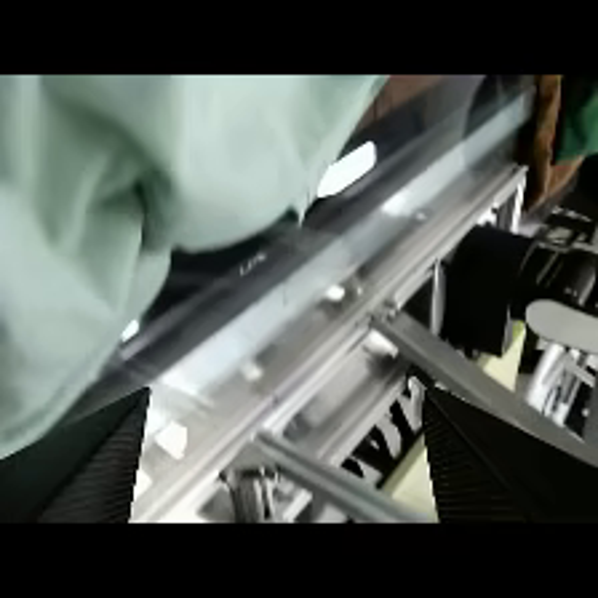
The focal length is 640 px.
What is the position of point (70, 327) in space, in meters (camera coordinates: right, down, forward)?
(-0.100, 0.009, 0.307)

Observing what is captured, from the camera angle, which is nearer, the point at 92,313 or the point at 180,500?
the point at 92,313

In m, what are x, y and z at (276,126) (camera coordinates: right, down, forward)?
(-0.001, -0.112, 0.393)

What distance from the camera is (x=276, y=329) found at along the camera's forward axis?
0.484 m

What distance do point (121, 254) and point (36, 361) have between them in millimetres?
67

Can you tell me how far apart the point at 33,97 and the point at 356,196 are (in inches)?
12.15

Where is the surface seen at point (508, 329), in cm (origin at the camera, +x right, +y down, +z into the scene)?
(24.5, 2.2, 68.3)

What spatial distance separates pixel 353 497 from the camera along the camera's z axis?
423mm

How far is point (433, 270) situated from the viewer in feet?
2.159

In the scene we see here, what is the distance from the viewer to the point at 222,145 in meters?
0.353

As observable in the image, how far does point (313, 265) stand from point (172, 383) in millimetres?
153

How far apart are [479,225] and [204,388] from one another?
411mm

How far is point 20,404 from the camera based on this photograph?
0.307 metres

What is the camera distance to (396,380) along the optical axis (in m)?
0.703

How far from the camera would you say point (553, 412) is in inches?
73.90

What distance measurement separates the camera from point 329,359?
547 millimetres

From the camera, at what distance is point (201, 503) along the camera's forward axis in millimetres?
453

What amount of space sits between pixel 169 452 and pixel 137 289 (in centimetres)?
13.1

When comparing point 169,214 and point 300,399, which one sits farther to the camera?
point 300,399

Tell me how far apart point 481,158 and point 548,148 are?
164mm
